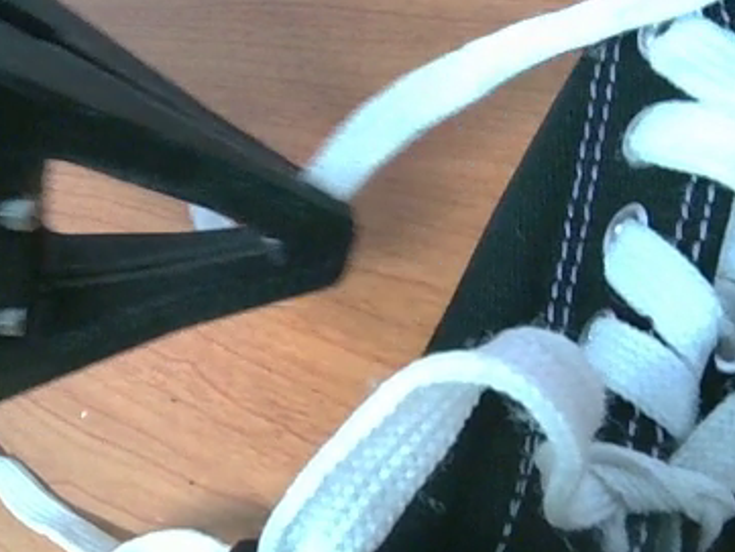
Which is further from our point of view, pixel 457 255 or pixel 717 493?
pixel 457 255

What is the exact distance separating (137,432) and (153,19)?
0.144 meters

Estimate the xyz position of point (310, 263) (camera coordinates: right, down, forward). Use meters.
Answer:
(-0.011, -0.002, 0.151)

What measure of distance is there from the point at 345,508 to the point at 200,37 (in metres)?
0.201

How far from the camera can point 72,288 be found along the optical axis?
0.142m

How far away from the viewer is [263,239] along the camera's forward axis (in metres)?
0.150

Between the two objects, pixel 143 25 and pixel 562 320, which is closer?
pixel 562 320

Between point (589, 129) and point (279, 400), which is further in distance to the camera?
point (279, 400)

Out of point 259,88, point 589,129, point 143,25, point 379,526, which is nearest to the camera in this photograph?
point 379,526

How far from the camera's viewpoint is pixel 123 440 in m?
0.208

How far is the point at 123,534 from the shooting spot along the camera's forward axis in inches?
7.76

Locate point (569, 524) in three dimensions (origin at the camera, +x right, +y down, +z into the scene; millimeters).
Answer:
(22, 27, 90)

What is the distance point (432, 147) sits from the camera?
188mm

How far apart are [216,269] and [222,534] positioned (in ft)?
0.230

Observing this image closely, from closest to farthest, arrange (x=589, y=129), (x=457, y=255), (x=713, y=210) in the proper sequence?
1. (x=713, y=210)
2. (x=589, y=129)
3. (x=457, y=255)

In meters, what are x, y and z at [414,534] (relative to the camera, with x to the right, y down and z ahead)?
(0.007, 0.037, 0.115)

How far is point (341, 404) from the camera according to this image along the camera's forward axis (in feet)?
0.582

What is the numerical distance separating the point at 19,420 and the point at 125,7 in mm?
151

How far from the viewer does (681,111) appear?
0.113m

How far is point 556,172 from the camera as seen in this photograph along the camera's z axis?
13.2cm

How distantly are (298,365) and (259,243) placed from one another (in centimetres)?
4.5

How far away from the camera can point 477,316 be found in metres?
0.133

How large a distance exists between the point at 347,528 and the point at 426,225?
108mm
